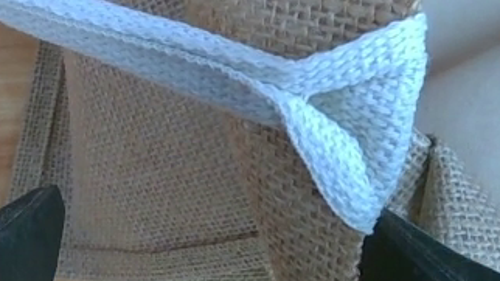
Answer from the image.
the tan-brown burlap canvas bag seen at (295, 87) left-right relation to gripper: Right
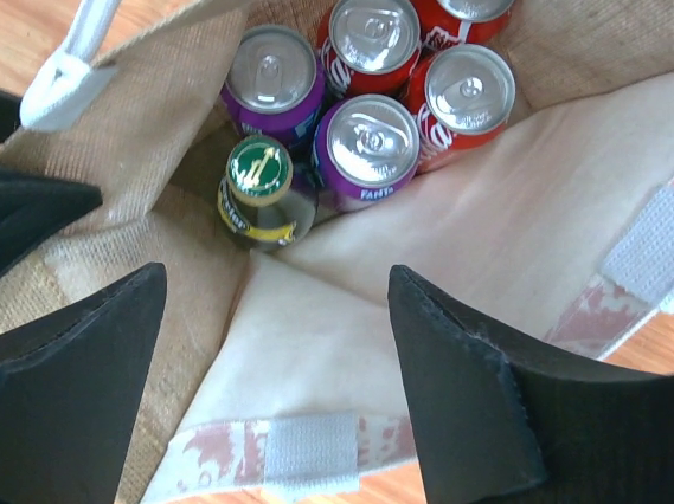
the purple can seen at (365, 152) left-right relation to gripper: Right
